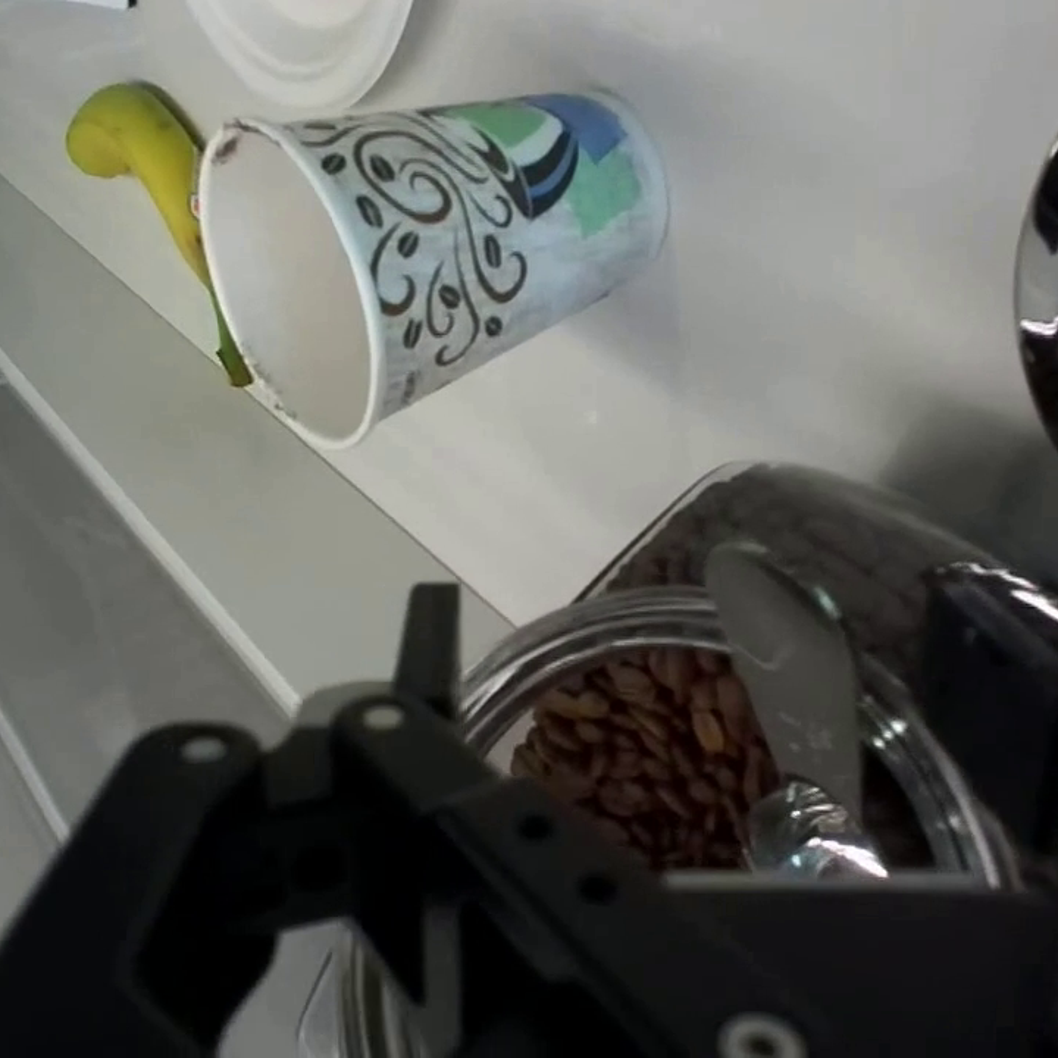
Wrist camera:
To slide the banana toward the paper cup, which way should I push it, left or right, from the camera's view?
Answer:
right
To set a sponge in the same half of the image as the banana, should the robot put it in the left or right half?
Answer:
left
Relative to the banana, does the paper cup belong to the background or the foreground of the shot?
Answer:
the foreground
